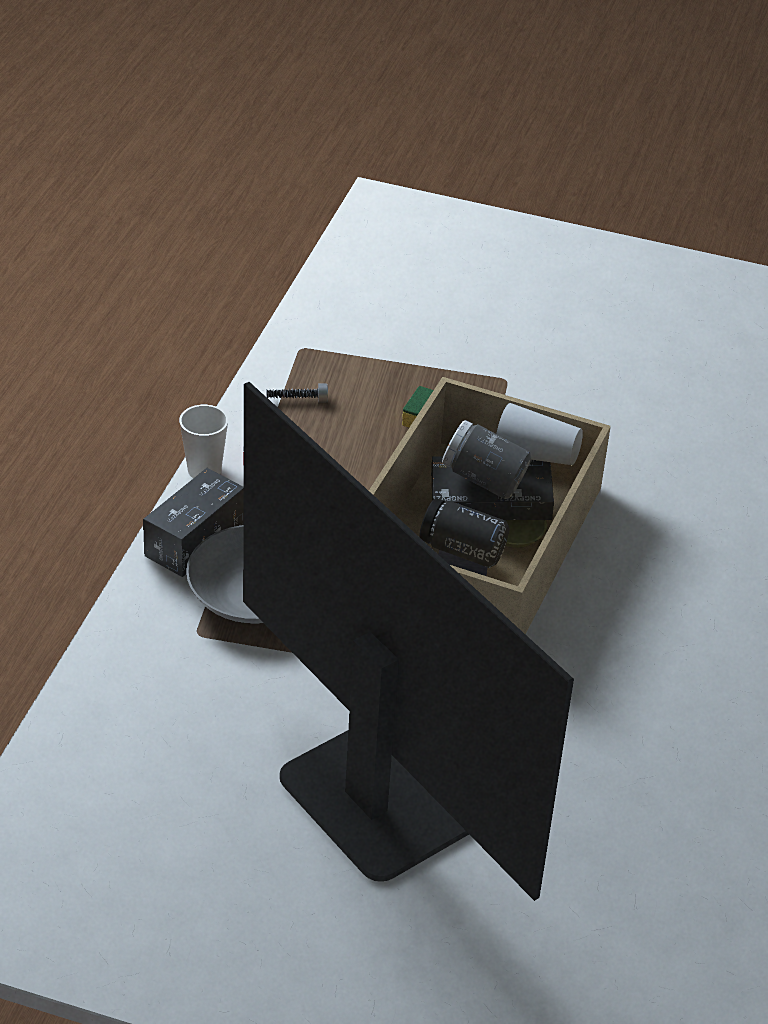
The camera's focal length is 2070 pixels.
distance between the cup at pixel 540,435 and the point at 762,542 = 36 centimetres
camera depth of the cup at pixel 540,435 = 293 centimetres
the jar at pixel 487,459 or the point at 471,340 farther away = the point at 471,340
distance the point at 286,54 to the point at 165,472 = 170 centimetres
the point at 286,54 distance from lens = 546 centimetres
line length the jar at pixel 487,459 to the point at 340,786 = 54 centimetres
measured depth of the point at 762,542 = 298 centimetres
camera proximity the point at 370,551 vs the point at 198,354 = the point at 370,551
